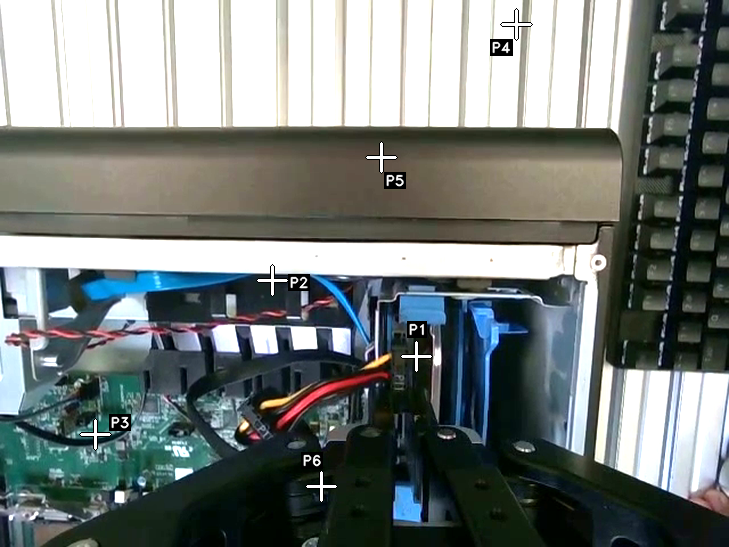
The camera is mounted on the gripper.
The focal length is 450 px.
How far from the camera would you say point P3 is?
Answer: ~33 cm
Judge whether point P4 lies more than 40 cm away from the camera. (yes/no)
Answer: no
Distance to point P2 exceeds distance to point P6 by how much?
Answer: ~12 cm
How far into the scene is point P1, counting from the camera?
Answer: ~17 cm
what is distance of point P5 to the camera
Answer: ~14 cm
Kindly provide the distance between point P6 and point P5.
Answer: ~10 cm
